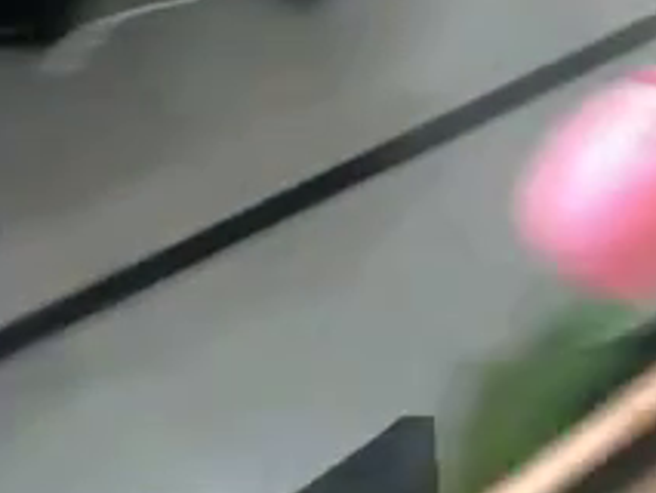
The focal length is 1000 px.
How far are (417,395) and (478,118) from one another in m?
0.673

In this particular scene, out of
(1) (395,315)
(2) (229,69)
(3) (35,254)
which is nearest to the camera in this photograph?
(1) (395,315)

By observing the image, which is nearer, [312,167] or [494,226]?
[494,226]

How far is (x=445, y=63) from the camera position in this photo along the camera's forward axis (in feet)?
6.940

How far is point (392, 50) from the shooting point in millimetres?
2159

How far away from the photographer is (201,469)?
1.493m

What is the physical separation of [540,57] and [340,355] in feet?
2.867

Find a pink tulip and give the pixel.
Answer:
(639,183)

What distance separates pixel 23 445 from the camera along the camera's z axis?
1566 mm

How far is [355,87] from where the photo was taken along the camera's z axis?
2084 mm

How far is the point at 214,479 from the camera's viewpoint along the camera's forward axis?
58.34 inches

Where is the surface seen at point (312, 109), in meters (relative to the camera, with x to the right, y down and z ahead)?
(-0.021, -0.273, 2.049)

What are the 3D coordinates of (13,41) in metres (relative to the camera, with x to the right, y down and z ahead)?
(-0.649, -0.433, 2.296)

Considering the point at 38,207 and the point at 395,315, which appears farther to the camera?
the point at 38,207

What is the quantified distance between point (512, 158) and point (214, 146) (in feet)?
1.886

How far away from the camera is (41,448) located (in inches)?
61.29

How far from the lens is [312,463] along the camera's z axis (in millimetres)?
1476

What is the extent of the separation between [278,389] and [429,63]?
86.5cm
